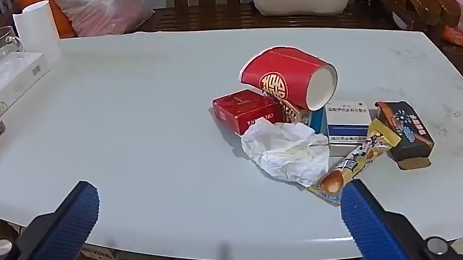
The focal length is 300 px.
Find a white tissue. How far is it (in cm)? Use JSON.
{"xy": [289, 151], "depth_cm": 30.4}
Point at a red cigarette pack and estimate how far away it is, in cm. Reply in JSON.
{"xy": [240, 109], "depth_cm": 34.9}
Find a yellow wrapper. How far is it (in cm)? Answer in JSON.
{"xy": [379, 140], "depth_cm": 28.7}
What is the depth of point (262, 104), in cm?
34.9
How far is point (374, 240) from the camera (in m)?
0.08
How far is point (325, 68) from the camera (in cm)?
28.9
